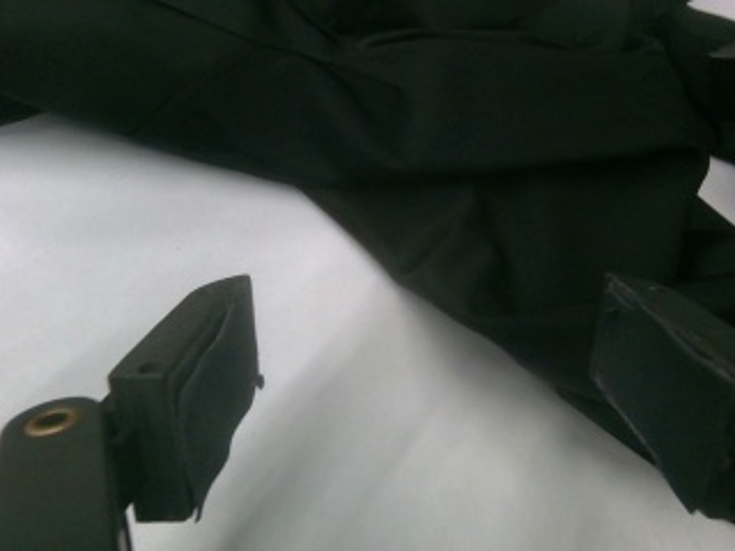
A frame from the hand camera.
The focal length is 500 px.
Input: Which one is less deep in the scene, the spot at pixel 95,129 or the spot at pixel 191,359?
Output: the spot at pixel 191,359
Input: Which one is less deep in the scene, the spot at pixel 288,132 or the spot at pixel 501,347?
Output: the spot at pixel 501,347
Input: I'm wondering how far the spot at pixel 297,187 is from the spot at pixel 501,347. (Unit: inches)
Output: 3.5 inches
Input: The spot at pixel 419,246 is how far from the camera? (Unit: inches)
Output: 6.4 inches
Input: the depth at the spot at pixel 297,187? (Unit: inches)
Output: 6.9 inches
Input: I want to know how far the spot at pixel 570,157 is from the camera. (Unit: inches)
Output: 6.6 inches
